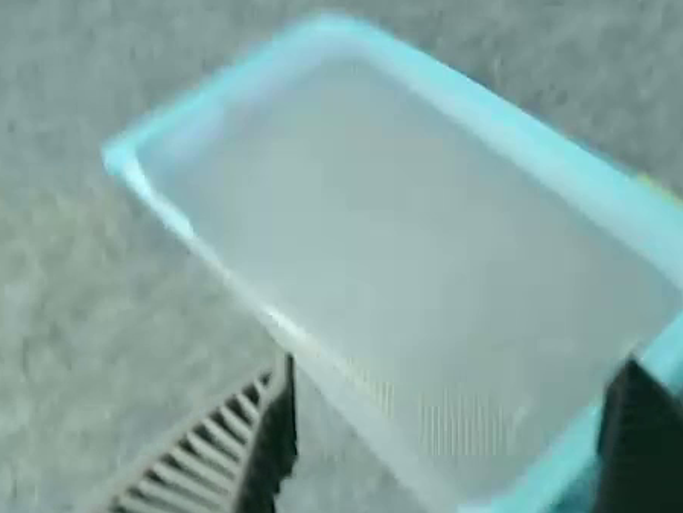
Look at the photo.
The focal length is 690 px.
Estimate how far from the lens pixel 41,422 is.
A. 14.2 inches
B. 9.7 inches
B
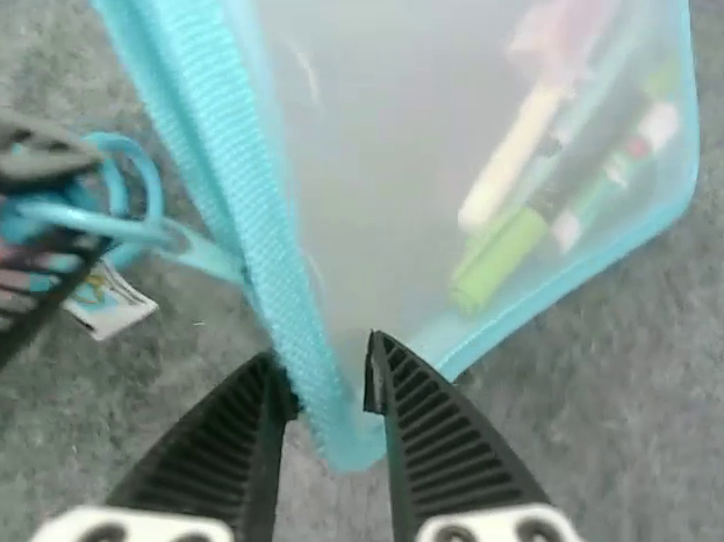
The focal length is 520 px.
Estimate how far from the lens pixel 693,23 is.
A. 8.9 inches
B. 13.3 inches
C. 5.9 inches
A
